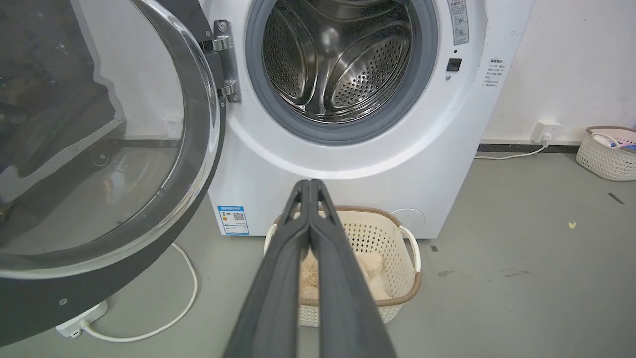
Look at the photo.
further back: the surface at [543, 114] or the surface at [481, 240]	surface at [543, 114]
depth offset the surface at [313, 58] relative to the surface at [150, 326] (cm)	24.9
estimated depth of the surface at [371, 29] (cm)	69.1
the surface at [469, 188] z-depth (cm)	90.8
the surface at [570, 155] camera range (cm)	108.8
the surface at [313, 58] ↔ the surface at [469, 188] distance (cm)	73.6
